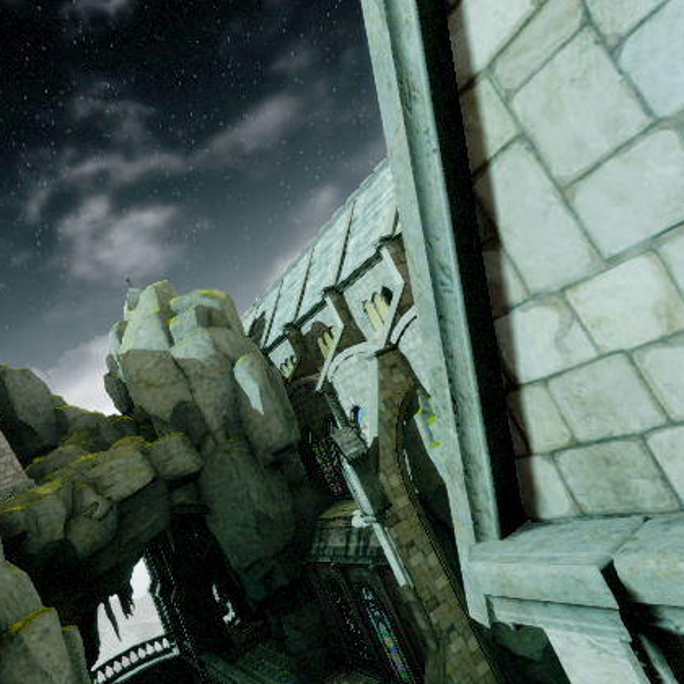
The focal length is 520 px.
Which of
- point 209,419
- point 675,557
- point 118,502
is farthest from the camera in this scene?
point 209,419

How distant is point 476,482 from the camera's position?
9.33 feet

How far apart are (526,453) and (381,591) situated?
22976 millimetres

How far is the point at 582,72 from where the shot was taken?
2036 mm

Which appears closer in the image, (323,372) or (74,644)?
(74,644)

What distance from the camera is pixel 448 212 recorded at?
96.2 inches

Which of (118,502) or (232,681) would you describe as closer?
(118,502)

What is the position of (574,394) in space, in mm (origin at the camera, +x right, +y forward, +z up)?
(1008, 2478, -228)

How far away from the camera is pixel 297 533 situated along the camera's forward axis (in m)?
29.0

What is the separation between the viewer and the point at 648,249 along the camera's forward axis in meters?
2.07

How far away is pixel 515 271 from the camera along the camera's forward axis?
2.50 meters

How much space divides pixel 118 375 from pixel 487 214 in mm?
40274

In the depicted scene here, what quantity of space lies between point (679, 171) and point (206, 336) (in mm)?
28293

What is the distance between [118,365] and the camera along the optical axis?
38.6m

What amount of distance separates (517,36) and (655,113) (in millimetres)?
625

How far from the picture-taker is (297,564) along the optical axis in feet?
95.1

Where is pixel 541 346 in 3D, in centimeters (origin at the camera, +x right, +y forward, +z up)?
(89, 252, -1)

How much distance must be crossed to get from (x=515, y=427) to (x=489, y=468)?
9.7 inches

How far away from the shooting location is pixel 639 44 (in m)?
1.88

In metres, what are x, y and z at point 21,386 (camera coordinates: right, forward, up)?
(-22.52, 34.16, -3.14)

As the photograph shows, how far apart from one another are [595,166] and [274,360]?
3902 centimetres

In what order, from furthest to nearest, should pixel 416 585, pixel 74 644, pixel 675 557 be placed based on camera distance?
pixel 416 585, pixel 74 644, pixel 675 557
